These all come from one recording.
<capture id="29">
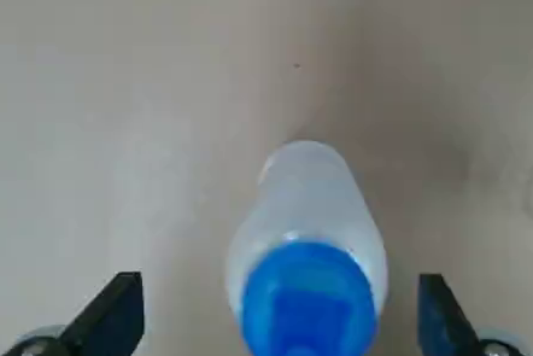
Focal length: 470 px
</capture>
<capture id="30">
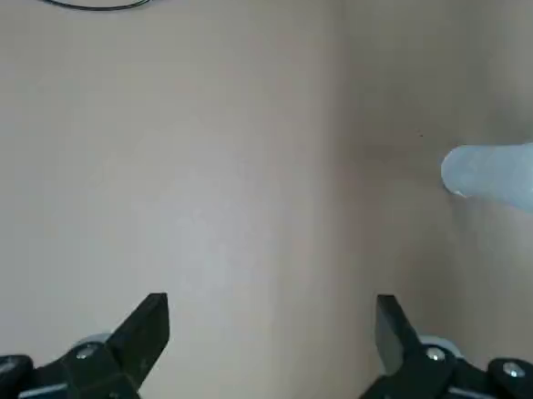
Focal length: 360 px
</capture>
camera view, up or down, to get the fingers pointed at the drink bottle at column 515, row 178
Up.
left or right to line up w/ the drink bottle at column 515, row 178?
Right.
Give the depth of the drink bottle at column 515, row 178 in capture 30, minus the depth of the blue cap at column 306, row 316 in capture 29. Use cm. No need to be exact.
25 cm.
